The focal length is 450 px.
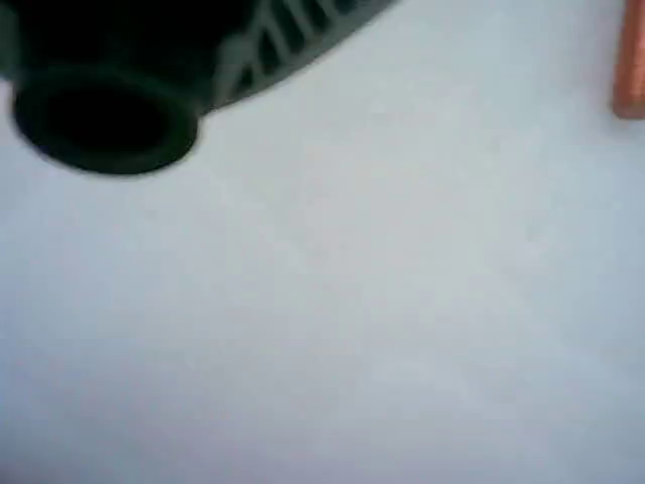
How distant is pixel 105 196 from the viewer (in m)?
0.20

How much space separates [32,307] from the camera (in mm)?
205

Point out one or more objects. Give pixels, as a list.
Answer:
- black sleeve [96,116]

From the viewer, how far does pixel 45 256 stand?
202mm

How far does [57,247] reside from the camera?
0.20m
